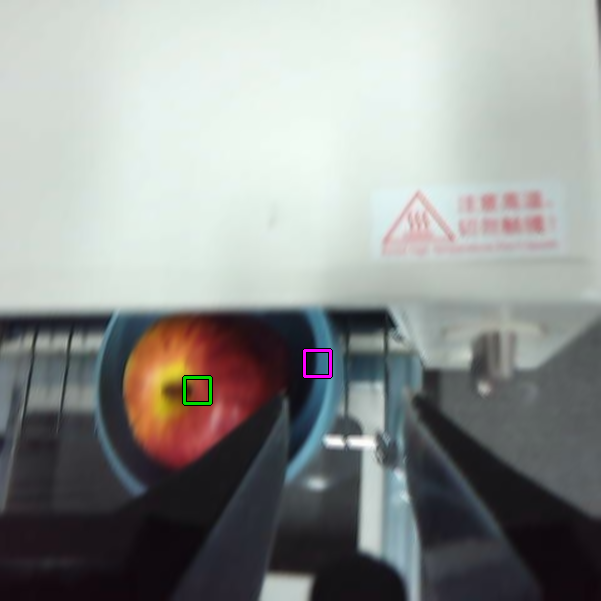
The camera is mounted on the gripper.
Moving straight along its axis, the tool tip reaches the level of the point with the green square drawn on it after 3.8 inches.
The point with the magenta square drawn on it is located 4.8 inches from the end effector's fingertips.
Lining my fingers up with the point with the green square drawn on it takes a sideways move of 2.6 inches left.
